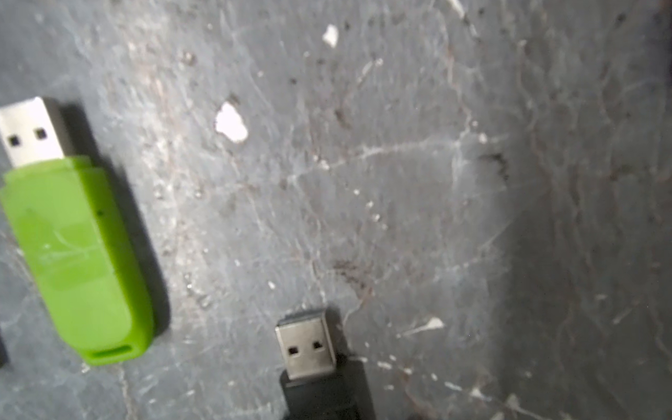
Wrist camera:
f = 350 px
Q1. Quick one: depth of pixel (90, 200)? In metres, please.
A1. 0.079

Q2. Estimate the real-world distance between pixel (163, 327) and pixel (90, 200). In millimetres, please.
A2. 33

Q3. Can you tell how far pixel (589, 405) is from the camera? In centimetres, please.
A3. 8.9

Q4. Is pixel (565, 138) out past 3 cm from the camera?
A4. Yes

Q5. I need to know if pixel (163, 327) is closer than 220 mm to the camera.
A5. Yes

